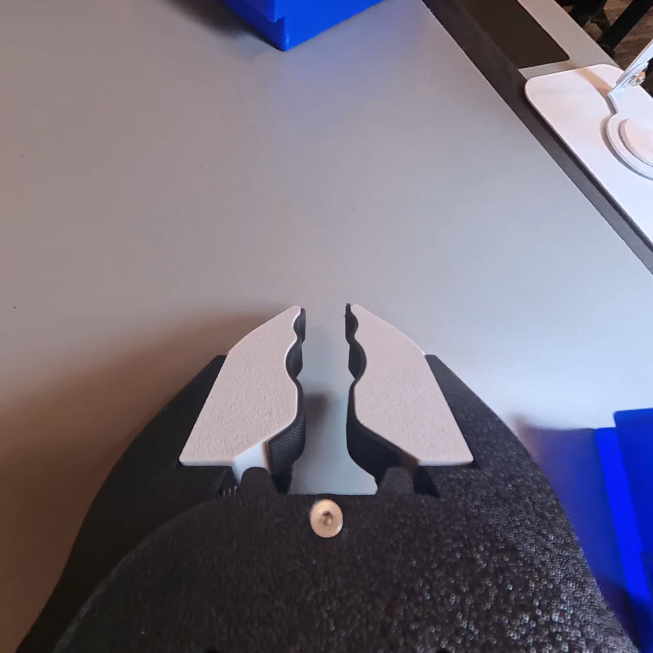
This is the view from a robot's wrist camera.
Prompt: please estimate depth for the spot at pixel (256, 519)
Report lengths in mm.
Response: 49 mm

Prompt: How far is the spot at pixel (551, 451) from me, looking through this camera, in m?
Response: 0.162 m

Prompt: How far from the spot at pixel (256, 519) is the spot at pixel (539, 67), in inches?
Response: 18.2 in

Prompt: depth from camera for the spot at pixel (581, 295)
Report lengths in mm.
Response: 203 mm

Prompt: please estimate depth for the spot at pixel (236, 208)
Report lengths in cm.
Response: 17.9 cm

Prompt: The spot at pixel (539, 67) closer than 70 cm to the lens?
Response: yes

